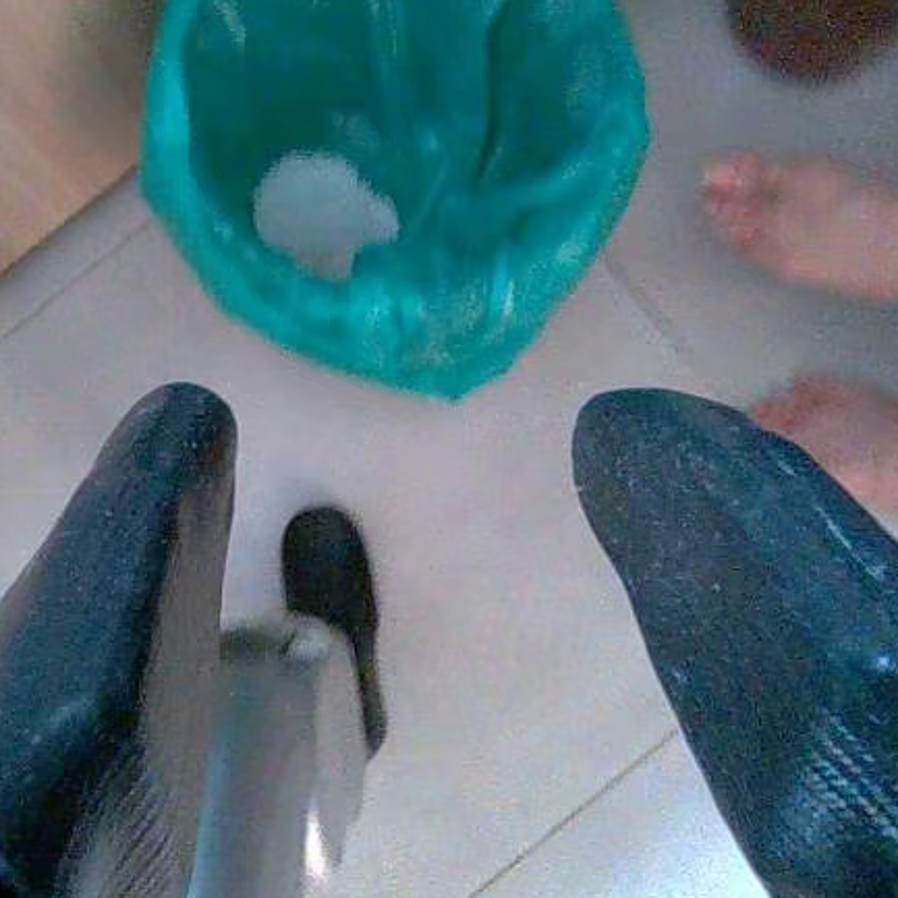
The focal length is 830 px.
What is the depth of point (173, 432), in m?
0.09
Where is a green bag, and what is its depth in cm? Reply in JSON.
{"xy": [393, 144], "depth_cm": 61.0}
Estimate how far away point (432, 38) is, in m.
0.52
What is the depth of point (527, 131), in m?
0.53
